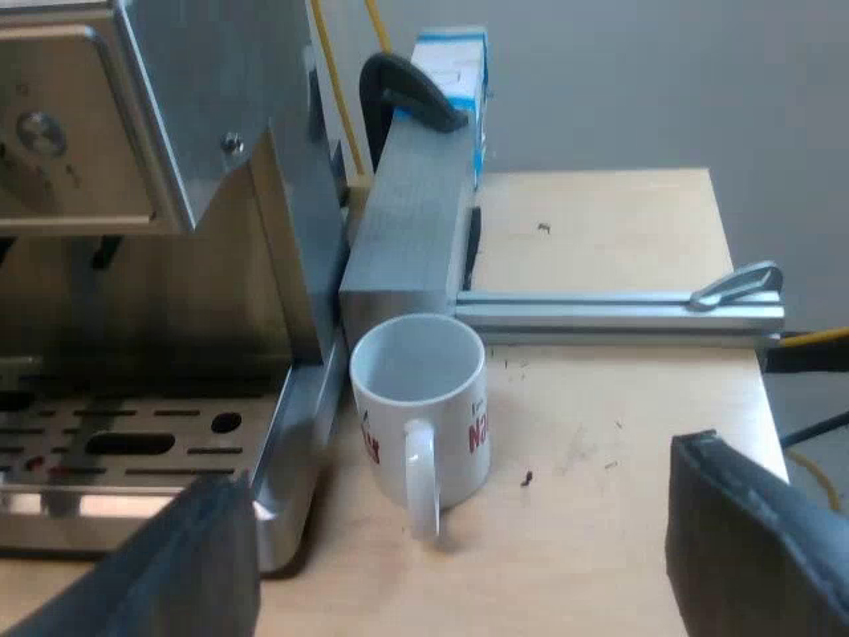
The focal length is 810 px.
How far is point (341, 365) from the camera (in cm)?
57.8
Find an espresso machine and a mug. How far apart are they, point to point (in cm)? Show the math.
Espresso machine: at (175, 248), depth: about 49.7 cm
Mug: at (419, 364), depth: about 53.1 cm
Offset across the image: about 16.5 cm
Depth offset = 53.1 - 49.7 = 3.4 cm
Total distance = sqrt(offset across the image^2 + depth offset^2) = sqrt(16.5^2 + 3.4^2) = 16.8 cm
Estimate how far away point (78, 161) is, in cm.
33.4
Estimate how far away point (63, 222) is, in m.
0.353
